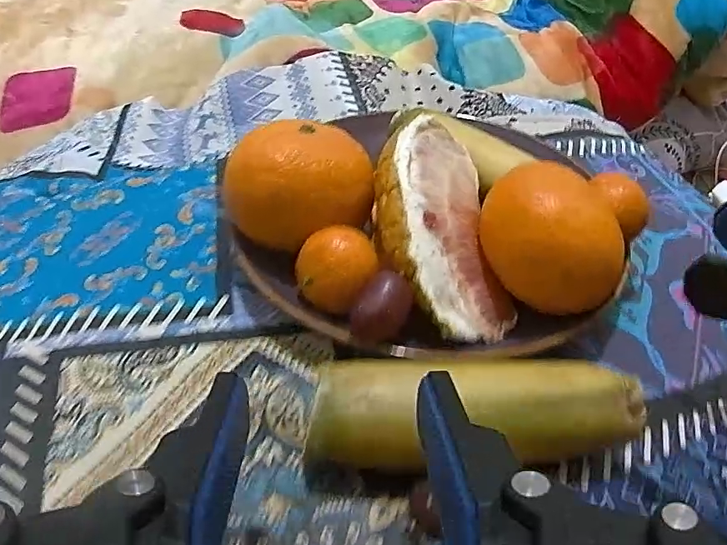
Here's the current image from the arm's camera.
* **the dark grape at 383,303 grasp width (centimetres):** 1.8
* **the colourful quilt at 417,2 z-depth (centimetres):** 67.9
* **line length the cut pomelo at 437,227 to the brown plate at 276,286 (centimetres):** 6.8
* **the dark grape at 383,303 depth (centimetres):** 17.6
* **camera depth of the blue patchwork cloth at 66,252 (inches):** 9.7
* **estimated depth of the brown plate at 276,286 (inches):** 8.2
